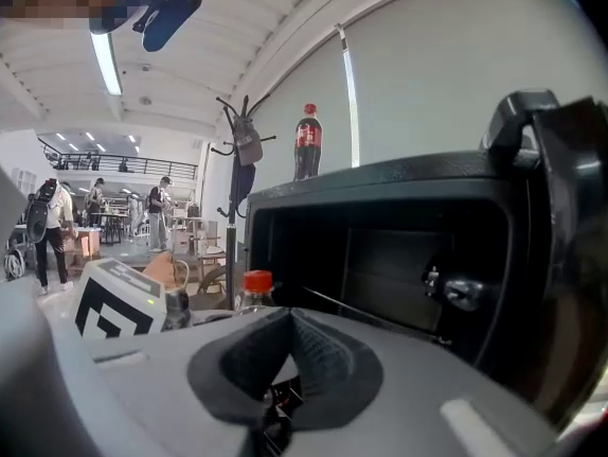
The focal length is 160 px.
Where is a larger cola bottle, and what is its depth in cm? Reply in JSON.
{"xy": [308, 142], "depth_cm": 31.3}
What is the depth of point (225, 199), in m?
2.043
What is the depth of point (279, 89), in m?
1.391
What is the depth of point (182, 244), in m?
2.943
